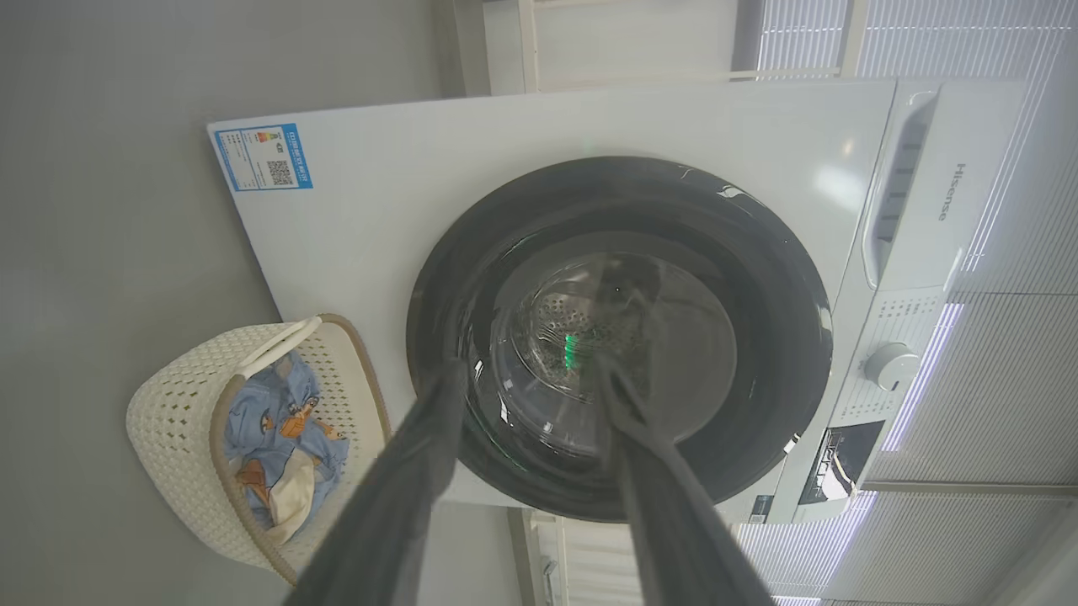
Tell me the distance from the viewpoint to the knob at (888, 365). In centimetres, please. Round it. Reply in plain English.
The knob at (888, 365) is at a depth of 46 centimetres.
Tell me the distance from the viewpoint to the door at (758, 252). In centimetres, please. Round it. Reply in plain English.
The door at (758, 252) is at a depth of 39 centimetres.
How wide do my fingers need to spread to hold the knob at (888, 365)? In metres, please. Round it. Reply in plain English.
To fit around the knob at (888, 365), the fingers should spread 0.05 metres.
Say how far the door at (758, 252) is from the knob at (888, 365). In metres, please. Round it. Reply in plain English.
Measured in 3D, the distance from the door at (758, 252) to the knob at (888, 365) is 0.23 metres.
